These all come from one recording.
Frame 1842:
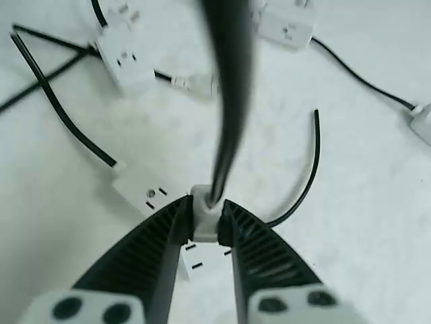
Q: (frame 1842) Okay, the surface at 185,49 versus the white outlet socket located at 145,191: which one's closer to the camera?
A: the white outlet socket located at 145,191
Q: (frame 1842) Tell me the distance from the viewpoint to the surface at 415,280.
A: 0.229 m
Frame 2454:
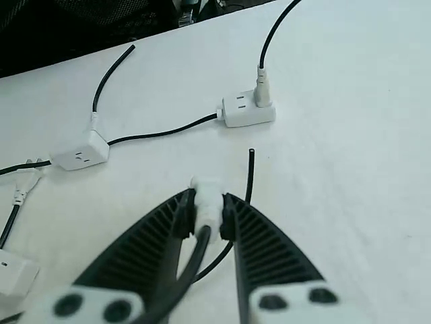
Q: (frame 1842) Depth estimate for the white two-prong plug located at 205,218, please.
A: 0.125 m
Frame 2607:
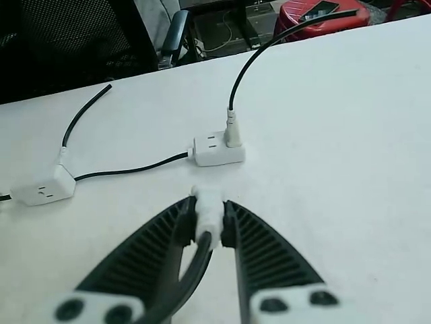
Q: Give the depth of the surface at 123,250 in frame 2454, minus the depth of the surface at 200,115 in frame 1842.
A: -0.158 m
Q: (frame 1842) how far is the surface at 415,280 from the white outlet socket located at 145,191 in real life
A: 0.211 m
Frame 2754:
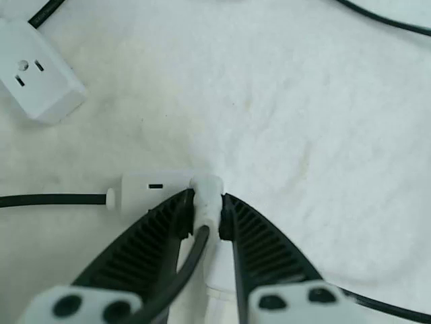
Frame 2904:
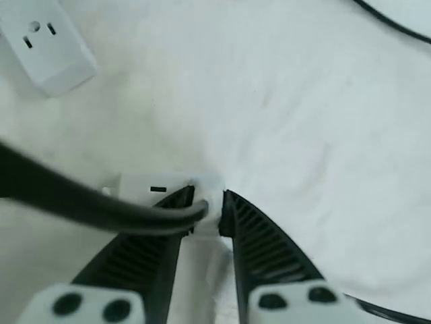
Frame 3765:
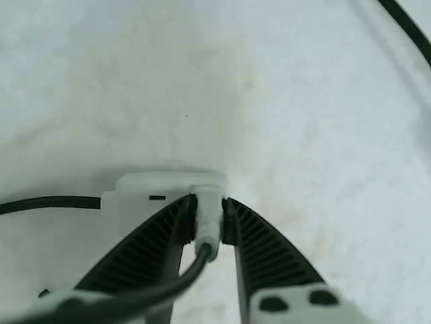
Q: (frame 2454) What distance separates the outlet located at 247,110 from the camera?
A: 0.281 m
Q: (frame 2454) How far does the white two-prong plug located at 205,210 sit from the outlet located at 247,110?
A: 0.175 m
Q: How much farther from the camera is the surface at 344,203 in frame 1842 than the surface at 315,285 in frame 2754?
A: 0.164 m
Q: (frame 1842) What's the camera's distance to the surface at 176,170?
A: 0.233 m
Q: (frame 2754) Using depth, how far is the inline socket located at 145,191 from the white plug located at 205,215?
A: 0.048 m
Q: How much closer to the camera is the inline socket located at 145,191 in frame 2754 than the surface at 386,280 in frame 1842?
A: 0.069 m
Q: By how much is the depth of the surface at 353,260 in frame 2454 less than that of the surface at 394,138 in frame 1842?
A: 0.056 m
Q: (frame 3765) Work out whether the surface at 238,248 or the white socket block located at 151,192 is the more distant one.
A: the white socket block located at 151,192
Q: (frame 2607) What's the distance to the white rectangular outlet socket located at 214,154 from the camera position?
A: 0.286 m
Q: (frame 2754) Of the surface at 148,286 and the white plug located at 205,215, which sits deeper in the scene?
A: the white plug located at 205,215
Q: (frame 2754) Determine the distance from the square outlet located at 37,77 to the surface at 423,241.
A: 0.217 m
